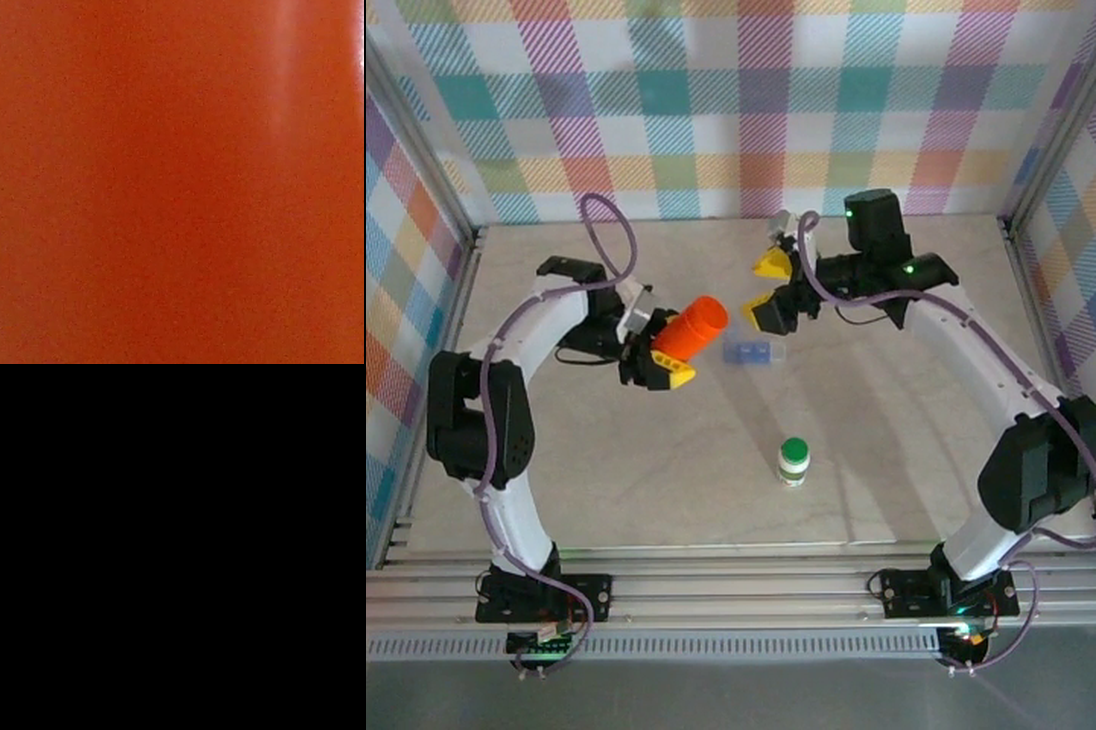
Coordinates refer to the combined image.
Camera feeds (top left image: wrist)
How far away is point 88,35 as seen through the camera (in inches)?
1.98

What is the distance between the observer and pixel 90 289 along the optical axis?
51 millimetres

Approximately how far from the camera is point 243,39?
5.1cm

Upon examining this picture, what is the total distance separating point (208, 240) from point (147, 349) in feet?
0.041

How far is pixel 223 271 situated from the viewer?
50mm

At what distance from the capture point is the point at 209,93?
0.051m

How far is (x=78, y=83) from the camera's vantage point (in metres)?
0.051

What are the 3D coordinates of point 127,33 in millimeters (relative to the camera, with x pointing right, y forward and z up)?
(-6, 50, 15)

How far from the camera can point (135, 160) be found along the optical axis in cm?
5.1

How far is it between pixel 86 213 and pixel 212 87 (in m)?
0.018

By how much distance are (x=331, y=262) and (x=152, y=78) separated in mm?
27

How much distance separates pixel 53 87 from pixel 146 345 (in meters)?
0.028

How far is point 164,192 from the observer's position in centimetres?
5.1

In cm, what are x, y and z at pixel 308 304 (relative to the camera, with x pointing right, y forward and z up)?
(1.3, 5.1, -1.3)
